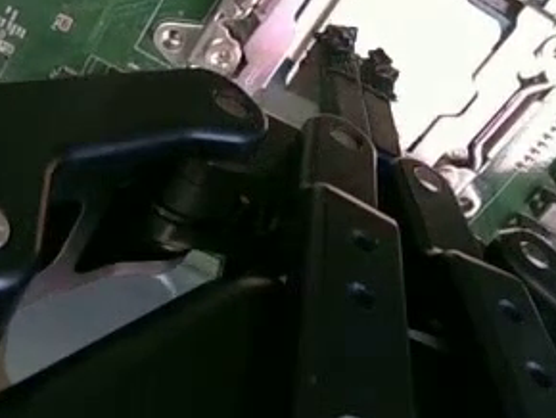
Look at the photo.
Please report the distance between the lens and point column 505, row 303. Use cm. 9.5 cm
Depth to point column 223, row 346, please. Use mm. 79 mm
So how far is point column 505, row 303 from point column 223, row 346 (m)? 0.037 m
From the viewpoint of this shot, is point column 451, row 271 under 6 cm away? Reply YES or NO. NO
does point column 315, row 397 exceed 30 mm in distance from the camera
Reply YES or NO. YES
